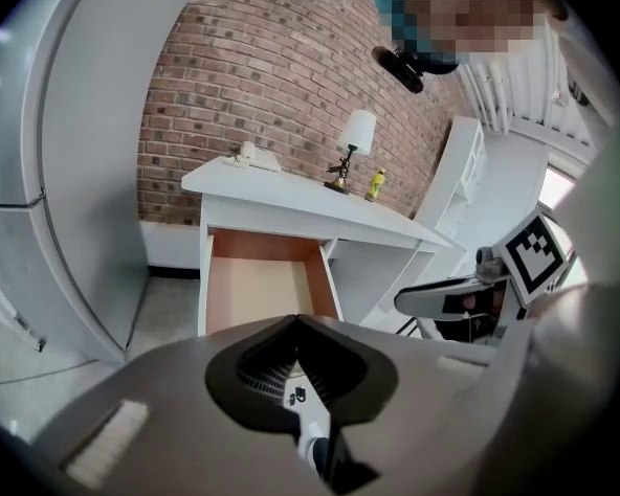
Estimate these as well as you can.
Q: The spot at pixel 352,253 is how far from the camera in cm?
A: 106.4 cm
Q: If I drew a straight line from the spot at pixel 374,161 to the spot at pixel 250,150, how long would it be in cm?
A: 86.3 cm
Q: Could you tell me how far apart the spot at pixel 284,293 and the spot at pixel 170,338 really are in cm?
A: 66.1 cm
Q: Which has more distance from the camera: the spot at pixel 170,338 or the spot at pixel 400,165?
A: The spot at pixel 400,165
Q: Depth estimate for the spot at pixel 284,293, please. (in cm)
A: 42.0 cm
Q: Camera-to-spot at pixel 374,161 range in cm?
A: 98.8 cm
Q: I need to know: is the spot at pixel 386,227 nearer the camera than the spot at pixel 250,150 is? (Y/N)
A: Y
